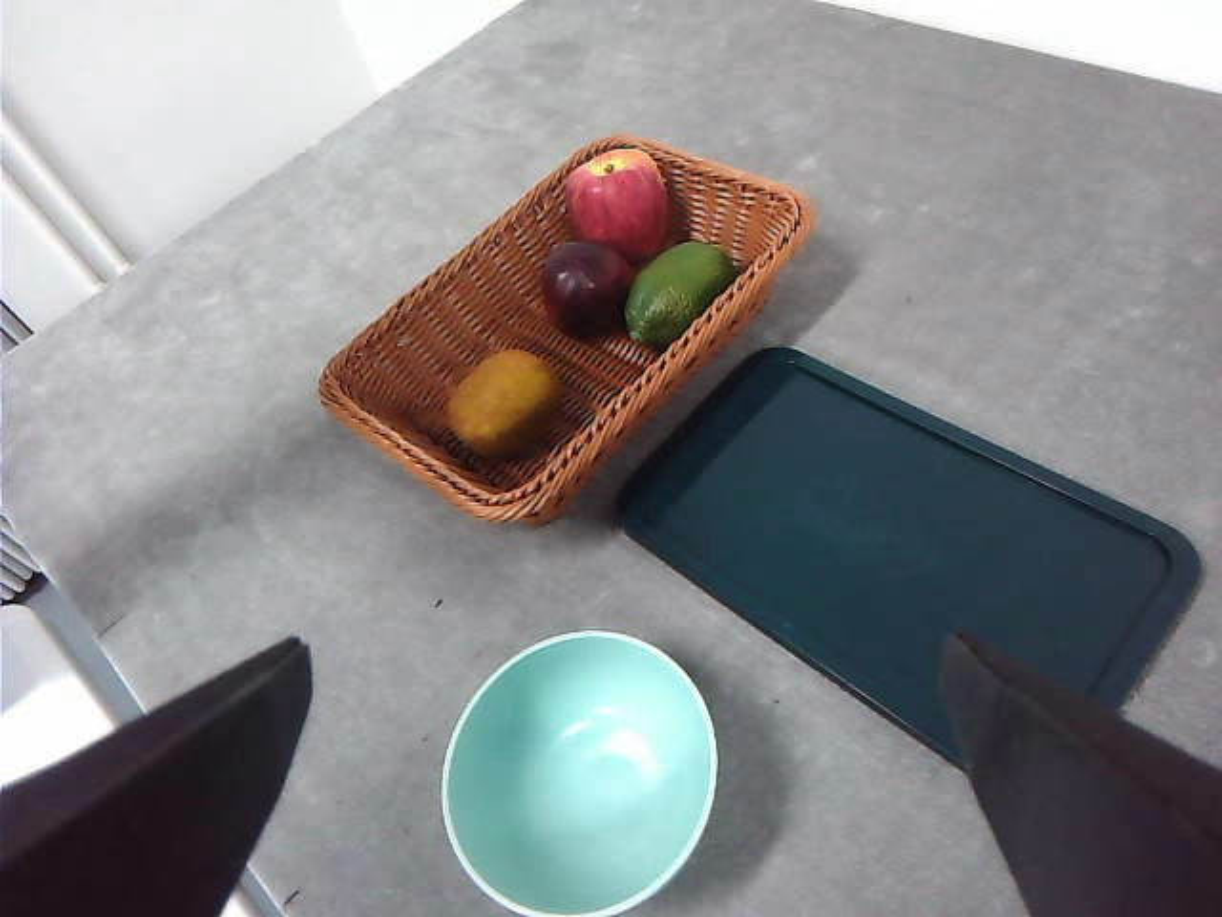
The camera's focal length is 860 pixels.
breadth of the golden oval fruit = 61 mm.
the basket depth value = 574 mm.
